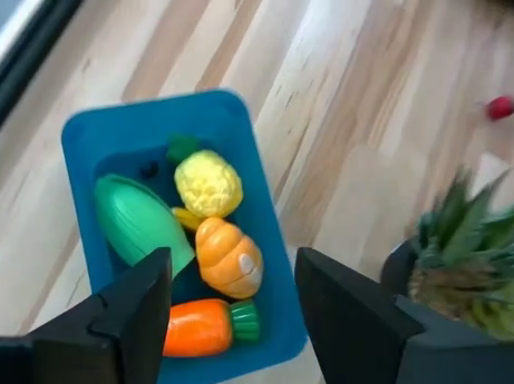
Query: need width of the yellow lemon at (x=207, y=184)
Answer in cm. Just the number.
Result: 4
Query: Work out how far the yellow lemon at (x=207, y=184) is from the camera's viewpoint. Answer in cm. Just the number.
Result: 26
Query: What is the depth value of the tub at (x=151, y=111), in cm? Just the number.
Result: 25
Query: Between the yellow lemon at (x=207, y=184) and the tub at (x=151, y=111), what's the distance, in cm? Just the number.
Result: 6
